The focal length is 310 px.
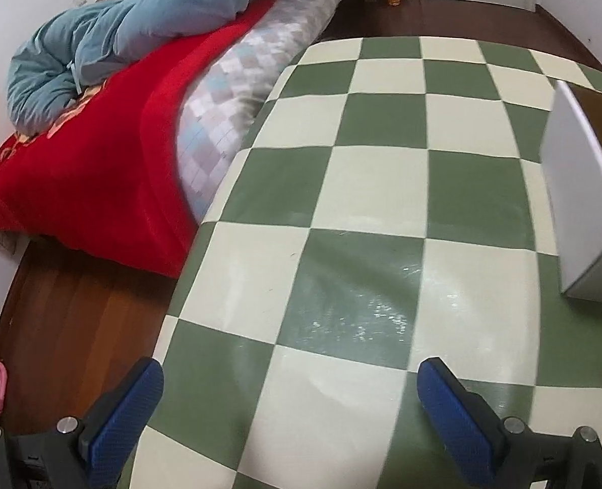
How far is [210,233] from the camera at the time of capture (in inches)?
9.07

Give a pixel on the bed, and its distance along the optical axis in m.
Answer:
[94,168], 0.369 m

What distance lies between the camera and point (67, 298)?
3.055 feet

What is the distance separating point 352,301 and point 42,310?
1403mm

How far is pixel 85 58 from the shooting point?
507 mm

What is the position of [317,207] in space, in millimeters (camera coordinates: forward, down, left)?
(213, -25, -11)

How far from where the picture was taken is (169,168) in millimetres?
323

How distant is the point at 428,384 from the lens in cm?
10.0

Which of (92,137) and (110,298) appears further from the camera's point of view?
(110,298)

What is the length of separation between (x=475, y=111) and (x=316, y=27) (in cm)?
43.2

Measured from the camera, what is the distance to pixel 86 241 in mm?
561

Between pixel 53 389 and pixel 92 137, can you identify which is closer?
pixel 92 137

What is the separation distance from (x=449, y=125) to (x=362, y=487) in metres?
0.26

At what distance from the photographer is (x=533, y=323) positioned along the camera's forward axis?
132mm

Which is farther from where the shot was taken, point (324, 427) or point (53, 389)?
point (53, 389)

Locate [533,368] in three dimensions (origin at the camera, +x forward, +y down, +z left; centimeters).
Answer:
(12.0, 6.2, -12.5)

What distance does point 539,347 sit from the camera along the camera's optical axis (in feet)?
0.41

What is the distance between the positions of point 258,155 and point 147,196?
0.639ft
